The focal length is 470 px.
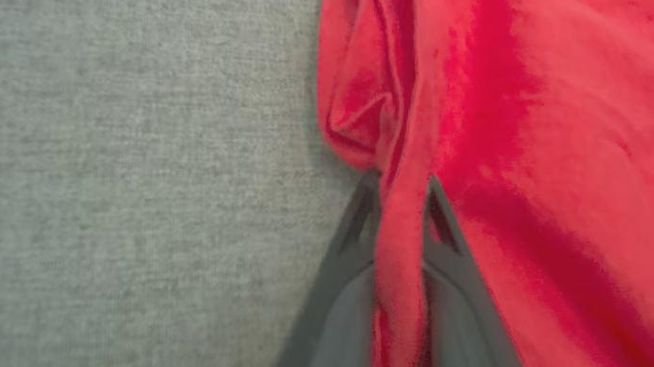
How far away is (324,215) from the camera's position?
0.348ft

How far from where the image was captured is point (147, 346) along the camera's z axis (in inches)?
3.55

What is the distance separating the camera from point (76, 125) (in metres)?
0.11

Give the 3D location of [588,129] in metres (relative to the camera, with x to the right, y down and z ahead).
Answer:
(0.060, -0.012, 0.100)

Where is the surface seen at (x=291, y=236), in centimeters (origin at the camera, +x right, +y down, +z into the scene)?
(-0.7, 1.1, 10.3)

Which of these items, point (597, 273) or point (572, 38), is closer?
point (597, 273)

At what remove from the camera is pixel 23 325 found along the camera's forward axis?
0.290 feet

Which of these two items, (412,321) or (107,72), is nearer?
(412,321)

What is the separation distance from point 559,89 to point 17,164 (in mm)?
119

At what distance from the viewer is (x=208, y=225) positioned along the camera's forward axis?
0.10m

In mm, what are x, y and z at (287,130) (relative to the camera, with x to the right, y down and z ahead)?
(-9, -13, 114)

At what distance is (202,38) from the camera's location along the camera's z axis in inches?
4.78

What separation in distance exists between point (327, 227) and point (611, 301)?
0.06 m

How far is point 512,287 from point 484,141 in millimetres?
34

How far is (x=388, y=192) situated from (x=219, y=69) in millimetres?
57

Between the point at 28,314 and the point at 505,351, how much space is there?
8.2 centimetres

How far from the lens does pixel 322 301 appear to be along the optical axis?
71mm

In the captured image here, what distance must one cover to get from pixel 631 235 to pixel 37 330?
0.382ft

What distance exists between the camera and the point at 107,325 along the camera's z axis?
0.297 feet

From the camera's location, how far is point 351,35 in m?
0.11

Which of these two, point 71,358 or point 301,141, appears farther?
point 301,141
